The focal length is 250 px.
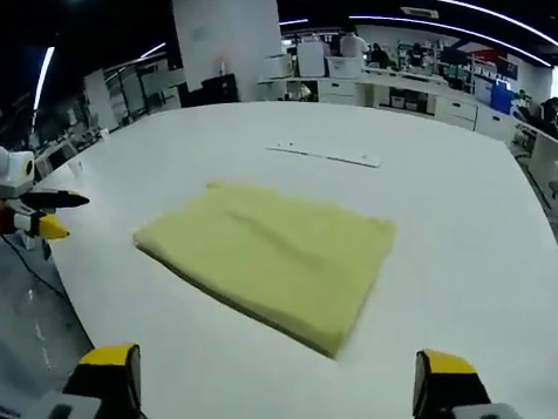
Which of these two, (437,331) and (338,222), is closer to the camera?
(437,331)

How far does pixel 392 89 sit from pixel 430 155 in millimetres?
4471

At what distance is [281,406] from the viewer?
6.47 inches

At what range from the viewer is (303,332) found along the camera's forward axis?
226mm

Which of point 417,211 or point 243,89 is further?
point 243,89

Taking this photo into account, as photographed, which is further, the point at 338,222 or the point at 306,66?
the point at 306,66

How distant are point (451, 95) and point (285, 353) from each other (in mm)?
2541

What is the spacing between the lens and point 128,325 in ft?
0.795

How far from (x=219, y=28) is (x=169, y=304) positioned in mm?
3027

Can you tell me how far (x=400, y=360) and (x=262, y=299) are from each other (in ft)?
0.540

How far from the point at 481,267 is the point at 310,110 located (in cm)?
88.6

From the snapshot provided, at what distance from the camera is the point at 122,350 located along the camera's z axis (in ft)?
0.254

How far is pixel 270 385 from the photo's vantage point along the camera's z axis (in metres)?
0.182

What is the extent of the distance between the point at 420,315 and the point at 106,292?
0.420 meters

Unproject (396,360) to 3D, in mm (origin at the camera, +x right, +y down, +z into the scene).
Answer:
(115, 141, 185)

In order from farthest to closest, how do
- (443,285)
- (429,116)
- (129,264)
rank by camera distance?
1. (429,116)
2. (129,264)
3. (443,285)

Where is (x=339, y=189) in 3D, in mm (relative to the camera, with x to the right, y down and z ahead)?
(110, -37, 445)

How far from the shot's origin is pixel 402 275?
0.271 m

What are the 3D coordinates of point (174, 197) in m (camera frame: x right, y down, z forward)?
(-0.221, -0.028, 0.492)

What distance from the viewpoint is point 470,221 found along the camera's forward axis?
13.19 inches

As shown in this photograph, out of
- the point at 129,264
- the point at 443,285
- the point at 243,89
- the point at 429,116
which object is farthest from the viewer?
the point at 429,116

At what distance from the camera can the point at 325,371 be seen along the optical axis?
189 mm

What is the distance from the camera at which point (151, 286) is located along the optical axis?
29.4 cm
